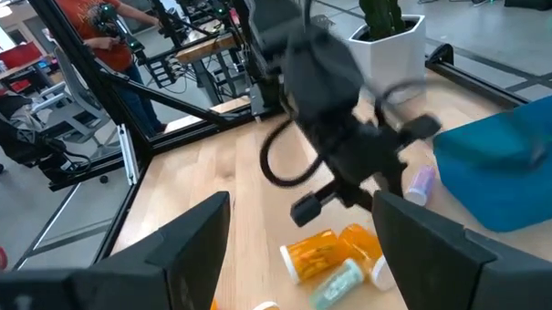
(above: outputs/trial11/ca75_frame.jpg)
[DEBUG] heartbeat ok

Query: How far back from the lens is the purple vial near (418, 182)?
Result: Somewhere near 39.5 centimeters.
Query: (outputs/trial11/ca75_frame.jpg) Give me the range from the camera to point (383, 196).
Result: Estimated at 10.0 centimeters.
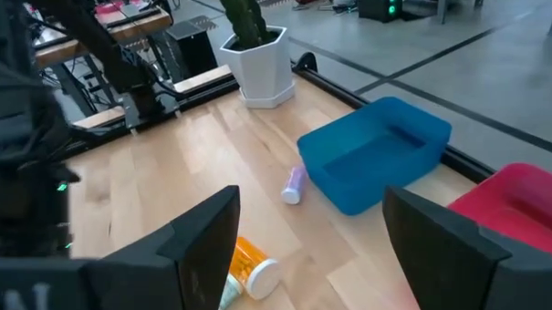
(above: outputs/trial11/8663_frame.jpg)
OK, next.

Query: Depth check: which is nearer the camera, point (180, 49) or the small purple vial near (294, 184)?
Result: The small purple vial near (294, 184) is nearer the lens.
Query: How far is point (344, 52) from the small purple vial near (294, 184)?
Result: approx 293.0 centimeters
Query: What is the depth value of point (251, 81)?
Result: Approximately 61.9 centimeters.
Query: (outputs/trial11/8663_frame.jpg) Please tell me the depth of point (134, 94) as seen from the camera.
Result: Estimated at 67.2 centimeters.
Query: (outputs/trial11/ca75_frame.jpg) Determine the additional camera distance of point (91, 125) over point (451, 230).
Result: It's 278.9 centimeters deeper.
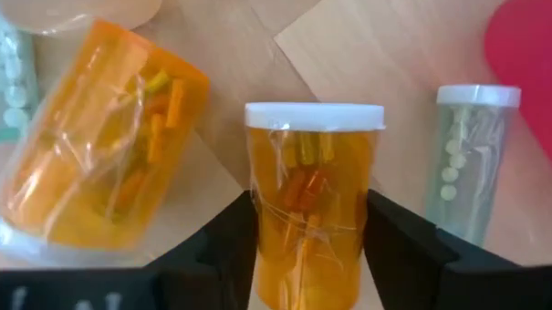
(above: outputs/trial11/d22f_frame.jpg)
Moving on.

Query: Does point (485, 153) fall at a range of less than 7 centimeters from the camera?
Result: no
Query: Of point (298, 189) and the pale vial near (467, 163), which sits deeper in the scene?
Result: The pale vial near (467, 163) is the more distant one.
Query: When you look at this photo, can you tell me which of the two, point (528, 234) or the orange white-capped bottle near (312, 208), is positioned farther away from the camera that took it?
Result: Point (528, 234), I'd say.
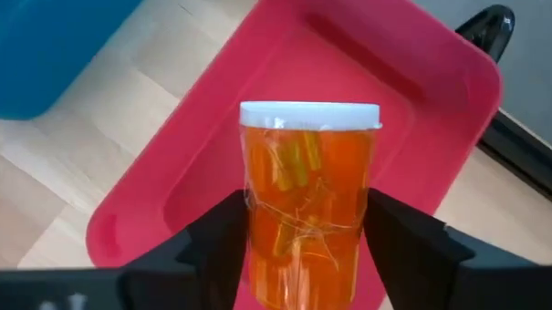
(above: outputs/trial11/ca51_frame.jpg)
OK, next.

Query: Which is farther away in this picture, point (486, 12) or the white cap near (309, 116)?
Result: I'd go with point (486, 12).
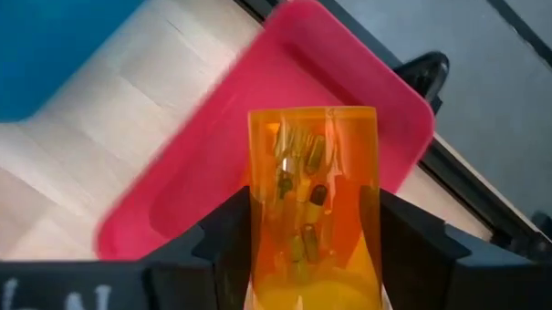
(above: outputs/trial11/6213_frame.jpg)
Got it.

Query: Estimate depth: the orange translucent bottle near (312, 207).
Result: 8.2 centimeters, roughly.
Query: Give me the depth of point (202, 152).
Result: I'd say 22.2 centimeters.
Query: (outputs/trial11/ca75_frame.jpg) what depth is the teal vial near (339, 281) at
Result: Roughly 32.1 centimeters.
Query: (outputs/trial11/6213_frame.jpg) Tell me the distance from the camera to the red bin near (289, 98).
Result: Looks like 24.0 centimeters.
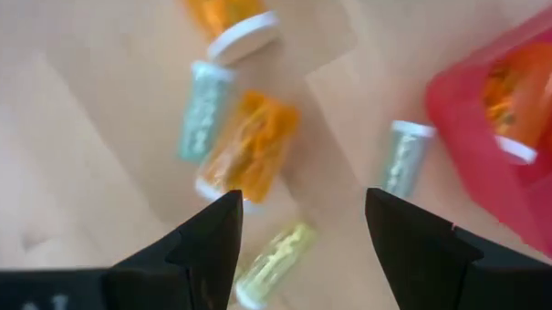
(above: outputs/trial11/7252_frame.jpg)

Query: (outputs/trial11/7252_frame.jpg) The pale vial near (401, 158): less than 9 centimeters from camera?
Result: no
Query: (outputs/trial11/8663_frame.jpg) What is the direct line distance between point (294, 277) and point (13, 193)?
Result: About 28.3 centimeters, straight-line.
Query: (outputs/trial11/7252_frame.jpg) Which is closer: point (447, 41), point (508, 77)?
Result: The closer one is point (508, 77).
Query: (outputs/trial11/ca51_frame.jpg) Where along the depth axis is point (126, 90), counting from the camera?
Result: Roughly 19.8 centimeters.
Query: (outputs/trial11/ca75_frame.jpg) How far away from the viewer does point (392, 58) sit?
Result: Maybe 54.7 centimeters.
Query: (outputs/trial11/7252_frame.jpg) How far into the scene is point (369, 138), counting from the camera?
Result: Approximately 20.9 centimeters.
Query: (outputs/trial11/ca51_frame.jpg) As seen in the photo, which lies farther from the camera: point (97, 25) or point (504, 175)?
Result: It's point (504, 175).
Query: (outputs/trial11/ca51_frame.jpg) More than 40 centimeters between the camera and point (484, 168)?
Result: no
